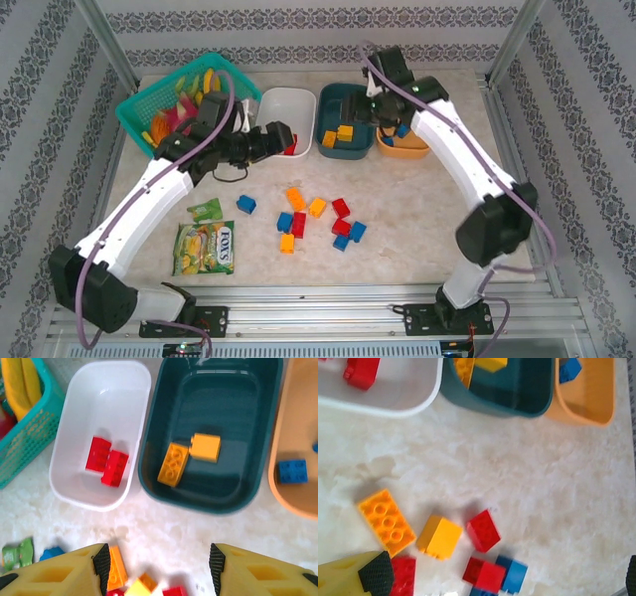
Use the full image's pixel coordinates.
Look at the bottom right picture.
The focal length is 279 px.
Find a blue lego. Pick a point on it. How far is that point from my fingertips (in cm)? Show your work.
Where the fingertips would meet: at (510, 567), depth: about 9.4 cm
Blue lego: at (569, 367), depth: about 47.3 cm
Ahead = object depth - fingertip depth = 47.3 - 9.4 = 37.9 cm
Right of the fingertips: about 10.5 cm
Down from the fingertips: about -20.2 cm
Distance = sqrt(ahead^2 + right^2 + down^2) = sqrt(37.9^2 + 10.5^2 + (-20.2)^2) = 44.2 cm
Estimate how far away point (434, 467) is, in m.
0.342
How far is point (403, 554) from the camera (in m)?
0.310
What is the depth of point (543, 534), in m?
0.456
